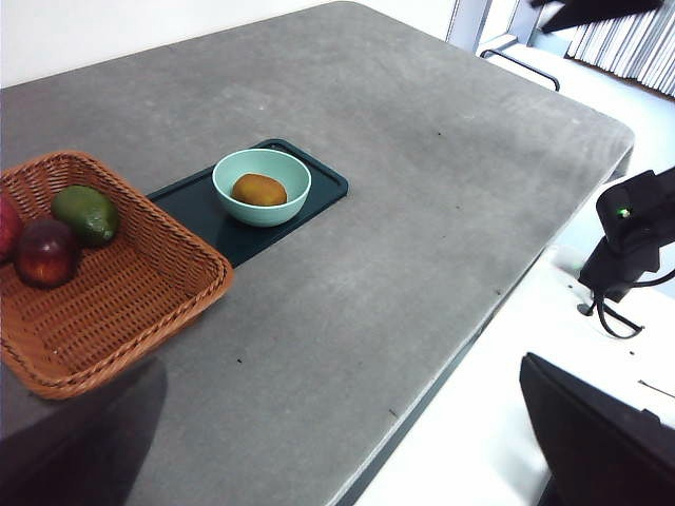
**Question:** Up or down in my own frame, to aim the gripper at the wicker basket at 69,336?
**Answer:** In gripper coordinates, the vertical direction toward the wicker basket at 69,336 is down.

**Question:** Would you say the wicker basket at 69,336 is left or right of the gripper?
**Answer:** The wicker basket at 69,336 is positioned to the gripper's left.

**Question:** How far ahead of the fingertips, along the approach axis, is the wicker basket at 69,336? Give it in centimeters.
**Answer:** Along the gripper's pointing direction, the wicker basket at 69,336 lies ahead of the fingertips by 29.5 cm.

